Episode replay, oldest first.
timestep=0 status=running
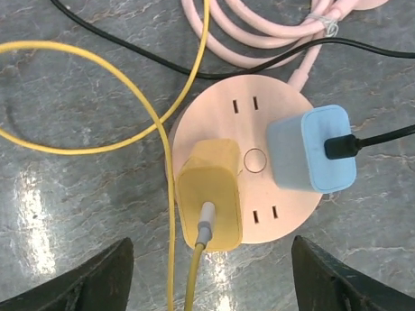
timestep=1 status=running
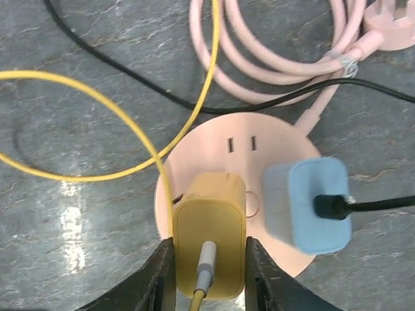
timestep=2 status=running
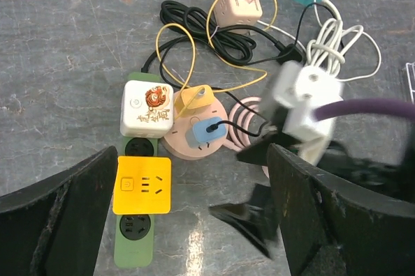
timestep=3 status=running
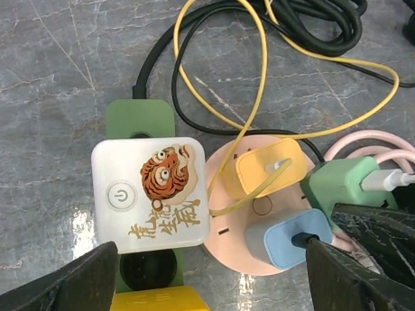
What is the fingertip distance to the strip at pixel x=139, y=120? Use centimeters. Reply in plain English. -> It measures 12.4 cm.
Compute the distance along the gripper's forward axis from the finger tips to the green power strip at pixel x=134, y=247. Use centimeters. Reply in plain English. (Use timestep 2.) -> That'd be 0.8 cm.
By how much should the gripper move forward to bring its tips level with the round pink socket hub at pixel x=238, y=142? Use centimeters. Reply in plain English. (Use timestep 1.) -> Something like 6.8 cm.
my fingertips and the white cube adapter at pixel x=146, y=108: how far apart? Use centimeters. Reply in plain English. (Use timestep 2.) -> I estimate 17.1 cm.
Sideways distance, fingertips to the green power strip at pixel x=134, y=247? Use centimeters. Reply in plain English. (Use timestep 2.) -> Approximately 7.0 cm left.
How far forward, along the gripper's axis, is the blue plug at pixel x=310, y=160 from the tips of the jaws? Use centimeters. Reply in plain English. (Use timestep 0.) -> It's 4.6 cm.
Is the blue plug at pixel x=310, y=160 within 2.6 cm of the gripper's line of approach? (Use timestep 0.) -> No.
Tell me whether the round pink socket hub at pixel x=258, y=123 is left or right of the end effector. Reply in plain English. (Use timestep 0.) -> It's right for the round pink socket hub at pixel x=258, y=123.
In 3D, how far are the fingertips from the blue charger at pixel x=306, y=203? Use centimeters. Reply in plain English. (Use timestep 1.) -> 4.5 cm in a straight line.
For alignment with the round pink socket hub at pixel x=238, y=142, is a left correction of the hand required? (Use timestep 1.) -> No.
